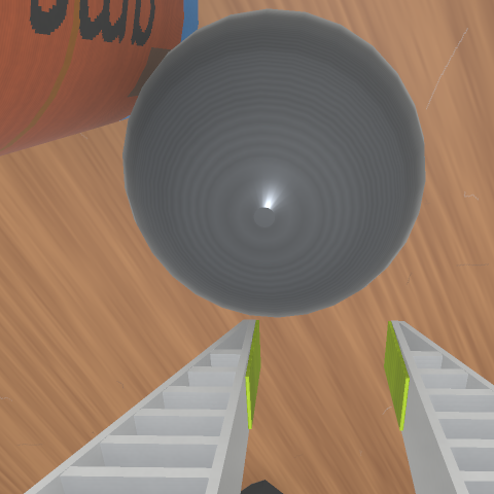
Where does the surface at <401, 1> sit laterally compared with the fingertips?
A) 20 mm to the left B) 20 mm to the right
B)

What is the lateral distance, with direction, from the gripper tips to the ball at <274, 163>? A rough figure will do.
9 mm to the left.

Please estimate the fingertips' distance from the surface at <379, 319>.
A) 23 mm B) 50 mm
B)

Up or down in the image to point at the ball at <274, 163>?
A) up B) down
A)

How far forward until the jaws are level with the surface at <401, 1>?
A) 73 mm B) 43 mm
B)

